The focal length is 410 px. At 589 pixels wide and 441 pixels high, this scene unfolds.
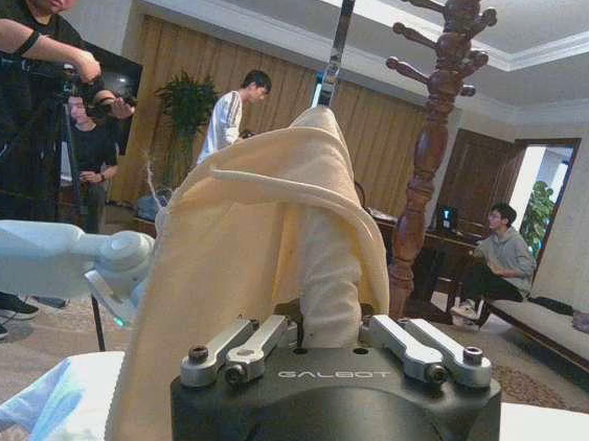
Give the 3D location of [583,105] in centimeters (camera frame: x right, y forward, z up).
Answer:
(305.0, 421.8, 122.3)

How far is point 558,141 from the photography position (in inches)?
174.27

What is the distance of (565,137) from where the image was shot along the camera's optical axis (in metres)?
4.358

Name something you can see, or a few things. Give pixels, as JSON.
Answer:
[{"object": "clothes", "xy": [274, 226]}, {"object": "hanger", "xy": [425, 144]}]

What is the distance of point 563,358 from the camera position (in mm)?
3639

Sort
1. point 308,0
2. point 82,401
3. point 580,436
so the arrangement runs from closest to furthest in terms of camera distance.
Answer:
point 82,401 < point 580,436 < point 308,0

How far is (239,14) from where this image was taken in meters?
4.290

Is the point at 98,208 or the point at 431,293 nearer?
the point at 98,208

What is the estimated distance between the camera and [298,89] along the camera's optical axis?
16.726ft

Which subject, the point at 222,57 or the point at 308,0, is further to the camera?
the point at 222,57

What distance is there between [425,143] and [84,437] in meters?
0.934

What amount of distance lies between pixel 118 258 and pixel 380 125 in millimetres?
5309

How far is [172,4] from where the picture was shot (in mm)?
4172

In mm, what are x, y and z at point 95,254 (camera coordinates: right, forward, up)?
(-257, 531, -44)

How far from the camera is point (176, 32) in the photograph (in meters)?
4.693

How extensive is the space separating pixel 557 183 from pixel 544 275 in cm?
102.8

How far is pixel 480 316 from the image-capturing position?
390.9 cm

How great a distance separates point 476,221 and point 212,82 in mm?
3626
